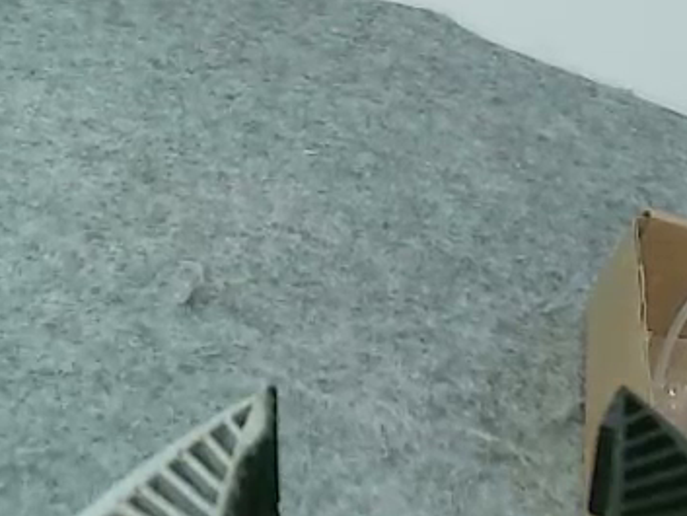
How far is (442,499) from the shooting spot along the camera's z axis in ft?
0.978

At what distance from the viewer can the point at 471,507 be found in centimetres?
29.9

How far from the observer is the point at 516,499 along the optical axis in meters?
0.305

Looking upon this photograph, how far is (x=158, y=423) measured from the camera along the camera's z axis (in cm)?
29.1

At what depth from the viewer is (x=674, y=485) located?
0.105 meters

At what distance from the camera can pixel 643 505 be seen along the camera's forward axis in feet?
0.337

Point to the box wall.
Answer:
(610, 339)
